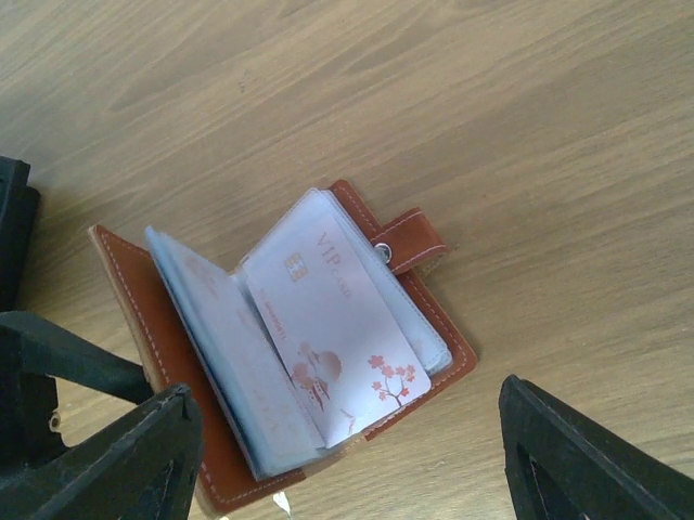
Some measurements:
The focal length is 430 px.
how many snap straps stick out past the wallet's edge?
one

From the camera, how far is the point at column 613, row 421 (inches)? Leave out the unit.
5.7

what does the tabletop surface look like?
It has a light brown wood grain with streaks running diagonally.

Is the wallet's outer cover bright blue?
no, it's brown

